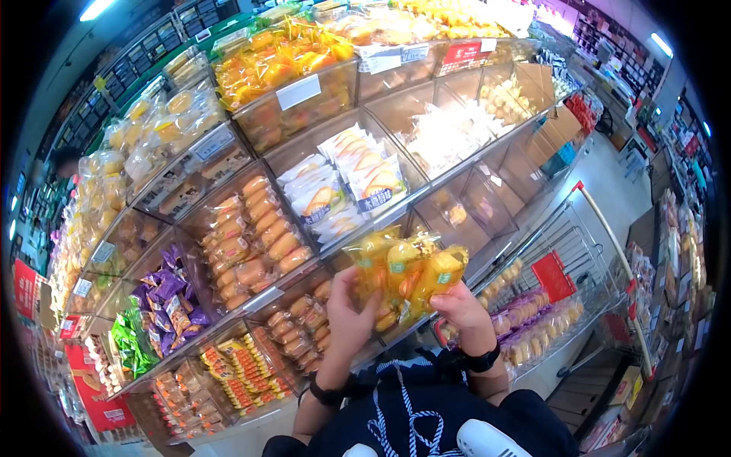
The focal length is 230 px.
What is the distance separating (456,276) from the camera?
23.9 cm

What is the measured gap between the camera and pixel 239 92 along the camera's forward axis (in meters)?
0.34

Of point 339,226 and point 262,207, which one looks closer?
point 262,207

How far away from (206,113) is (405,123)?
644mm

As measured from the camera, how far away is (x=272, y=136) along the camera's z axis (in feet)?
1.66

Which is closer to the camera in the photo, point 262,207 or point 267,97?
point 267,97

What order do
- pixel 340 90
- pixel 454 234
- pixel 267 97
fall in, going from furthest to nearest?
pixel 454 234
pixel 340 90
pixel 267 97

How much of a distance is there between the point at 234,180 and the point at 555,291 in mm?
1327

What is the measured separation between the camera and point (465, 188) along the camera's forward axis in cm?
89.0

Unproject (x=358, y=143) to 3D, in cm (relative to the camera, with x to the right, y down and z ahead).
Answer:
(-1.4, -24.4, 59.9)

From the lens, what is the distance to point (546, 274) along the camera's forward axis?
2.677ft

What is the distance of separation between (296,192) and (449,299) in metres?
0.42

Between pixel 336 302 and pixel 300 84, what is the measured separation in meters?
0.40

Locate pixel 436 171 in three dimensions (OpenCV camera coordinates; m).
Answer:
(0.198, -0.172, 0.606)

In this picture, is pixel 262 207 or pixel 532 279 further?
pixel 532 279

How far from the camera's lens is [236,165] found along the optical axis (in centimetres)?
49.8

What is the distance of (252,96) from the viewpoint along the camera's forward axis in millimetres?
361

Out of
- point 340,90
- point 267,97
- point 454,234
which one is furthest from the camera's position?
point 454,234

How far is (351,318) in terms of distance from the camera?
0.28 meters

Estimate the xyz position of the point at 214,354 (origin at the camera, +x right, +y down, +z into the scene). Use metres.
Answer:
(-0.518, 0.419, 0.609)

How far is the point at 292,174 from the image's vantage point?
0.57 meters

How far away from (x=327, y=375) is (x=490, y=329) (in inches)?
9.48

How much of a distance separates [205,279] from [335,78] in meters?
0.60
